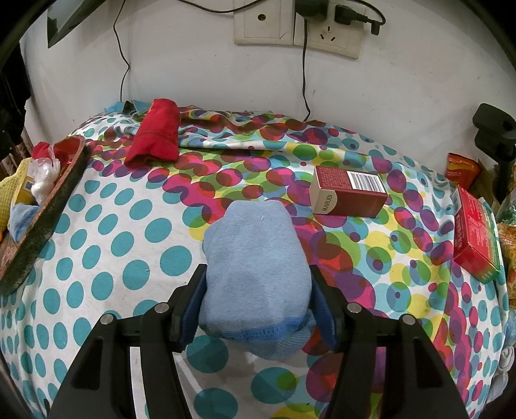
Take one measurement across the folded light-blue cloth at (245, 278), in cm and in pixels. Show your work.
Actual size ≈ 5.3 cm
Edges: (205, 276), (312, 282)
Size in pixels = √((312 − 205)² + (282 − 276)²) = 107 px
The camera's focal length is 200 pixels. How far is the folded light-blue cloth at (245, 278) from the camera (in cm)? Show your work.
Distance from the camera = focal length × actual size / size in pixels = 200 × 5.3 / 107 = 9.9 cm
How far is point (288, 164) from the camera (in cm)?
19.7
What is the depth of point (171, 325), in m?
0.07
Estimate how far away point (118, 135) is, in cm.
24.9
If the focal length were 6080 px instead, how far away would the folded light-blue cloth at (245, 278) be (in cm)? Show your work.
Distance from the camera = focal length × actual size / size in pixels = 6080 × 5.3 / 107 = 301.2 cm
